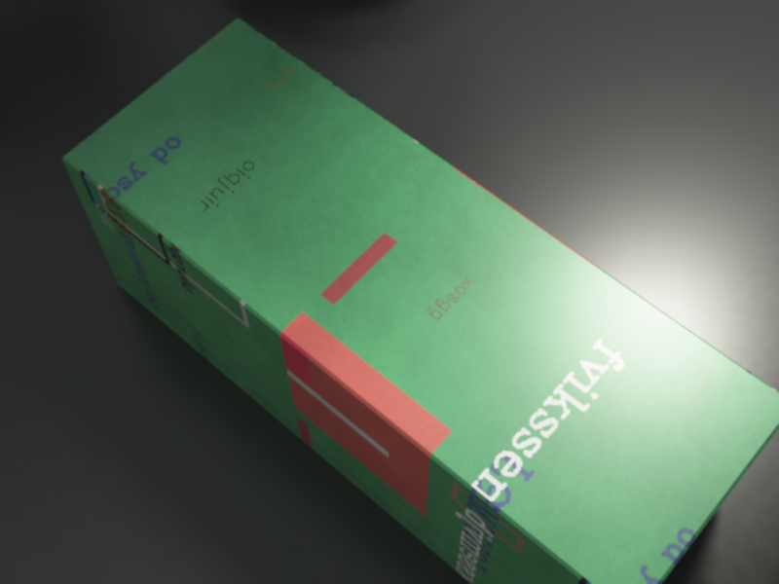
1. Estimate the camera's range to the surface at (444,530). (Unit: millimeters) Roughly is fine. Leave out the unit.
302
2. How far away from the viewer does the surface at (502,18) sit (millimeters)? Roughly is fine. Leave out the unit.
430
3. the depth at the surface at (723,344) (millimeters)? Roughly is fine. Leave out the unit.
360
4. How far is the surface at (644,386) located from the surface at (266,498) (millimeters)? Roughly is fine. Leave out the unit.
125
5. i need the depth for the surface at (42,146)
(Unit: millimeters) Roughly is fine. Leave out the unit.
402
6. farther from camera: the surface at (644,386) than the surface at (266,498)?
nope
7. How far would I have to move to get from the surface at (502,18) to the surface at (42,146) in a straight line (millimeters)? Roughly is fine. Leave out the unit.
181
8. How much distance separates the camera from the surface at (489,576) (millimeters)? Roughly is fine. Leave out the unit.
302
